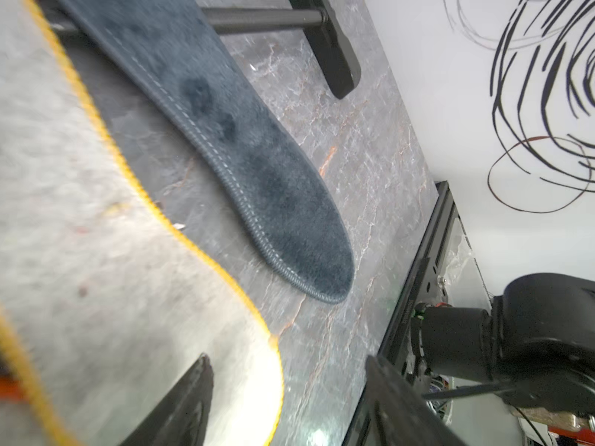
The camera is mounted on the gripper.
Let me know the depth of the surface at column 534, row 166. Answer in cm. 40.3 centimeters
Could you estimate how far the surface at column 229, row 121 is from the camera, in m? 0.137 meters
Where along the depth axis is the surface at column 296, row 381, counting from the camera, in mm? 163 millimeters
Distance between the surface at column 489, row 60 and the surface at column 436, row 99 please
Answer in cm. 7.6 centimeters
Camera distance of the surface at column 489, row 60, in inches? 14.7 inches
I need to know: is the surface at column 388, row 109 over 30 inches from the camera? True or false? false
